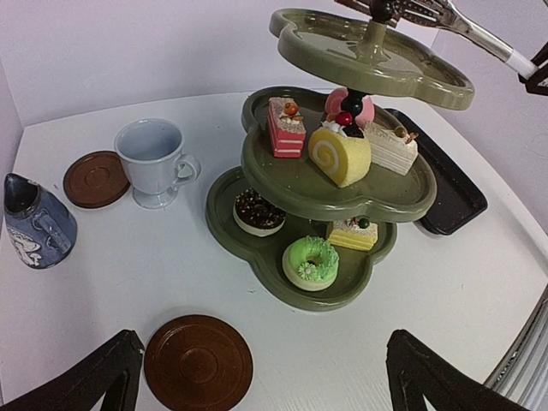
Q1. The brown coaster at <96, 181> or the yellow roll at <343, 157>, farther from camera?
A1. The brown coaster

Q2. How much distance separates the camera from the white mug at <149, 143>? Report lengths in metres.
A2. 0.357 metres

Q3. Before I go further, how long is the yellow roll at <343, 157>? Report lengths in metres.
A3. 0.061 metres

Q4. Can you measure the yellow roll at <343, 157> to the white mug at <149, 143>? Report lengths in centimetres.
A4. 24.9 centimetres

